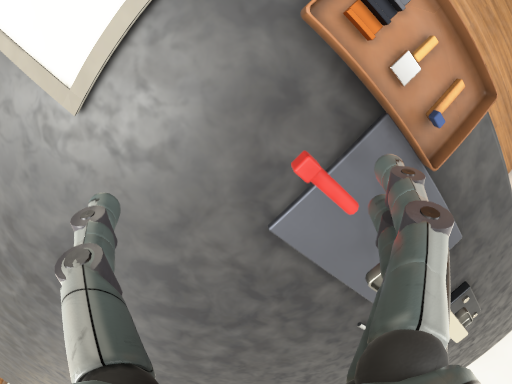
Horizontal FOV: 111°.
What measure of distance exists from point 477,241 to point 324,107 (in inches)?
14.90

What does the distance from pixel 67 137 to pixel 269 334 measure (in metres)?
0.414

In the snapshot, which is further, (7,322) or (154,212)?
(7,322)

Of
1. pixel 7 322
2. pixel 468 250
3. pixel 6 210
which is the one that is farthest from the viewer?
pixel 7 322

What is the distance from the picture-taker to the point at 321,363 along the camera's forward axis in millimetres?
472

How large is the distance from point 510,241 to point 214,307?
59.2 cm

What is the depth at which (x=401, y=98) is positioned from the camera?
0.234 m

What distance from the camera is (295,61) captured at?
22.0 cm

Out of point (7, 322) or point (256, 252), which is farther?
point (7, 322)

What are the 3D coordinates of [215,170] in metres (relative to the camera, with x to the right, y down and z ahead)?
(-0.041, -0.022, 0.266)

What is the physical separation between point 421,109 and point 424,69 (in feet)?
0.146

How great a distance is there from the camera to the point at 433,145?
0.847 ft

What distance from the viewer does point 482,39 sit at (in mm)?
794

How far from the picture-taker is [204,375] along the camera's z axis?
0.476 meters

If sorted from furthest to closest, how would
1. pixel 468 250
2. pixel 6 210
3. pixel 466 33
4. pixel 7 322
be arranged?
1. pixel 7 322
2. pixel 468 250
3. pixel 6 210
4. pixel 466 33

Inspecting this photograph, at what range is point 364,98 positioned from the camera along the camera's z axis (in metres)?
0.238

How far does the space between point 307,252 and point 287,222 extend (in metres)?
0.052

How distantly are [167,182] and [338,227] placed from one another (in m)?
0.197

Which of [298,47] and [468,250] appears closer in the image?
[298,47]

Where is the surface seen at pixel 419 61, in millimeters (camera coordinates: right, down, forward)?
(164, -131, 207)

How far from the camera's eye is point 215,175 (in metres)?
0.268

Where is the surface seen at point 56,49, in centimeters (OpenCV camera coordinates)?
(-20.3, -14.5, 18.7)

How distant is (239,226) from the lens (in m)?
0.298
